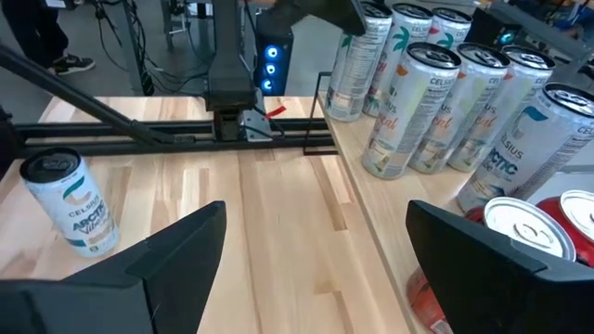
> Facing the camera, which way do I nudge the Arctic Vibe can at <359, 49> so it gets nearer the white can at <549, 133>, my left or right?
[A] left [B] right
[A]
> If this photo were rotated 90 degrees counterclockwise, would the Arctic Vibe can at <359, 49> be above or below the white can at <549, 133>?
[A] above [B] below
[B]
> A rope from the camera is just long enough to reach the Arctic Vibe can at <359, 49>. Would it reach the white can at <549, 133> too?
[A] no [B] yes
[B]
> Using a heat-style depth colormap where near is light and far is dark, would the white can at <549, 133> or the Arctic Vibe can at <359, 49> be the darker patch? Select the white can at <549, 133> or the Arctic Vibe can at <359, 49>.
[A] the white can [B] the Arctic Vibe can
[B]
